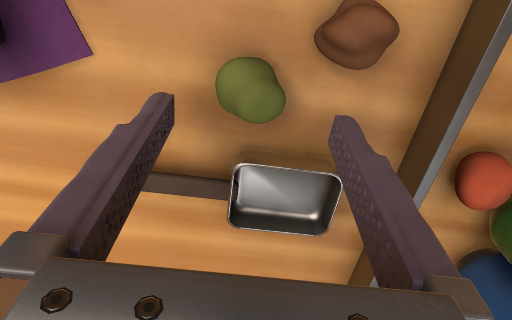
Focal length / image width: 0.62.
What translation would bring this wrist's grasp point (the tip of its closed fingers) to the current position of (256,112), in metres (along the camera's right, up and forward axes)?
(0.001, 0.004, 0.001)

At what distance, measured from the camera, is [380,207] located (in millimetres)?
104

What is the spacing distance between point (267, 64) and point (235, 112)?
0.031 meters

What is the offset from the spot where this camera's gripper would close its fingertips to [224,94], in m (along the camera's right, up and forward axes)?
(-0.015, 0.013, 0.002)

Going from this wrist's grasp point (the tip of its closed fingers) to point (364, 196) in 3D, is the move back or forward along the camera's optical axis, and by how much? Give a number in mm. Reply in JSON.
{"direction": "back", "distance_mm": 50}

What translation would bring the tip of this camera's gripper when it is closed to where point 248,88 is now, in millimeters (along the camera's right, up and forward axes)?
(-3, 15, -4)

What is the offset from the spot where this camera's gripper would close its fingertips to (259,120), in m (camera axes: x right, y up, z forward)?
(0.003, 0.000, 0.006)

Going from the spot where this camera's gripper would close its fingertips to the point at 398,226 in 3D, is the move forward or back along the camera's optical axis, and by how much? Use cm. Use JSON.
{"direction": "back", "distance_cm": 7.0}

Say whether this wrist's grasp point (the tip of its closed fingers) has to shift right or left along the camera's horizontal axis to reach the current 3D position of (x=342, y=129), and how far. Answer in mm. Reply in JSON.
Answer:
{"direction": "right", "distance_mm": 41}

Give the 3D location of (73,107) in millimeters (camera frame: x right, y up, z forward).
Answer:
(-112, 32, 199)

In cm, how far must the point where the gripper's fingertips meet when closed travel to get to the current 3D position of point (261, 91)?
1.5

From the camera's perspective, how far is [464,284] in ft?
0.261

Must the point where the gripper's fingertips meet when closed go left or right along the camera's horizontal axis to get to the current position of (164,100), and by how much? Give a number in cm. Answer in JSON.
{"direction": "left", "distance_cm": 4.2}

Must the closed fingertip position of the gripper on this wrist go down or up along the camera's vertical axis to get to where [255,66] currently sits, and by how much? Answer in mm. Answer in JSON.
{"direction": "up", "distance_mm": 27}

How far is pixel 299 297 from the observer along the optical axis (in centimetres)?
6.0

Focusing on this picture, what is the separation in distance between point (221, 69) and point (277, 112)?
1.45 inches

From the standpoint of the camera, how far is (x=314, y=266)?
27.5cm

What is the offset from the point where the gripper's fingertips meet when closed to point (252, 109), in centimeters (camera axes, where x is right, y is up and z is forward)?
(-0.1, 0.5, 0.0)

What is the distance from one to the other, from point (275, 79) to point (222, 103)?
0.031 meters

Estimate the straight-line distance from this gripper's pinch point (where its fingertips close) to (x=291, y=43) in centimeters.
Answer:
4.9
